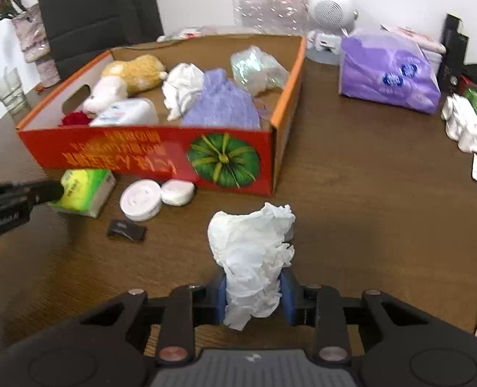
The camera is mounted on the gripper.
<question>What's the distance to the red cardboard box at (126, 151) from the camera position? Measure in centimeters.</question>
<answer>Roughly 23 cm from the viewpoint.</answer>
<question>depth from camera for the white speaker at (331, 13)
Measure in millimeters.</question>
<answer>The white speaker at (331, 13) sits about 340 mm away.</answer>
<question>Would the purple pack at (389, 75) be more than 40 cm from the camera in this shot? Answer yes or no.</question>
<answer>no</answer>
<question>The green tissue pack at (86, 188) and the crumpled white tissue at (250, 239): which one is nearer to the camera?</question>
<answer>Pretty sure it's the crumpled white tissue.</answer>
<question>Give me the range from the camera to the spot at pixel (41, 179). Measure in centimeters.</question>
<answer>Estimated at 29 cm.</answer>
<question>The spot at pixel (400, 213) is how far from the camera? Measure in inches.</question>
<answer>Around 8 in.</answer>
